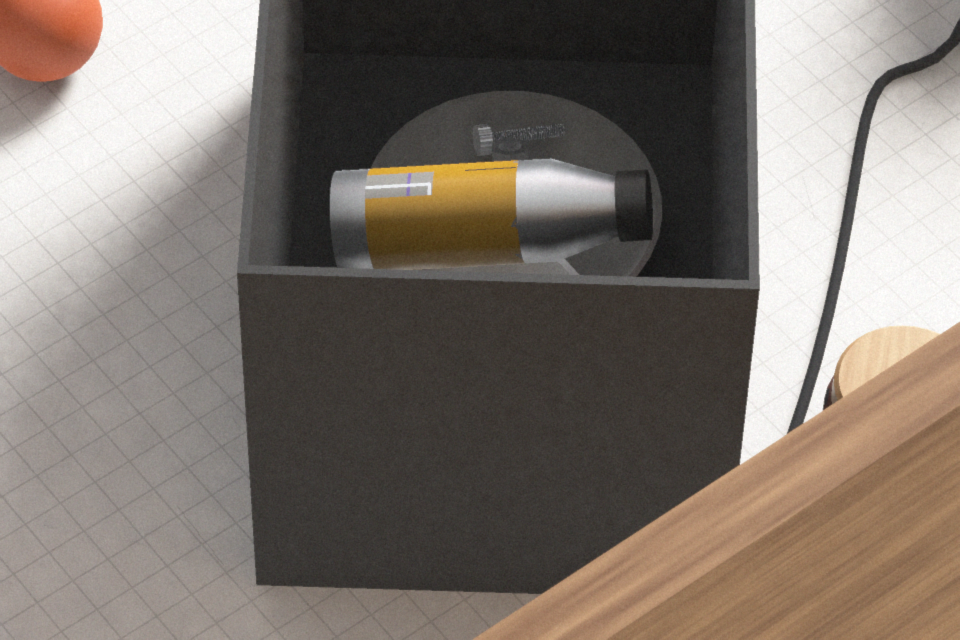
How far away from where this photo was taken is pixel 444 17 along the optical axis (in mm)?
1840

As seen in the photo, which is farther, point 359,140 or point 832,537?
point 359,140

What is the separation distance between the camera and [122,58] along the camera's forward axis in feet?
6.114

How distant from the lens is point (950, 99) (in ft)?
6.084

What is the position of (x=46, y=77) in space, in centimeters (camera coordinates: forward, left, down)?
(183.1, 20.1, -11.2)

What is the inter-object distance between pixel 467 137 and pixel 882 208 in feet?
0.634

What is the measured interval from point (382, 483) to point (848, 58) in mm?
377

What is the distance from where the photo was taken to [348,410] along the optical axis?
1583mm

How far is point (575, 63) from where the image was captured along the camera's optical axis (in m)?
1.861

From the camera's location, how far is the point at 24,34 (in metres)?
1.813

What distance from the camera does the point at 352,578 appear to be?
1.682 m

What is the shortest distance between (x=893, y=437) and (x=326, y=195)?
0.826 meters

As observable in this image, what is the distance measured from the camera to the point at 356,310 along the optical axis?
152.9cm

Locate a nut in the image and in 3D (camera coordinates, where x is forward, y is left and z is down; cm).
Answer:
[509, 150], at (179.2, -1.3, -7.7)

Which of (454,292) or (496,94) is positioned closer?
(454,292)

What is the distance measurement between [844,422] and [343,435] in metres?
0.604

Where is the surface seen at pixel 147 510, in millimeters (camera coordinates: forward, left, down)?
(1711, 144, 82)

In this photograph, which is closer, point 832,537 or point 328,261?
point 832,537
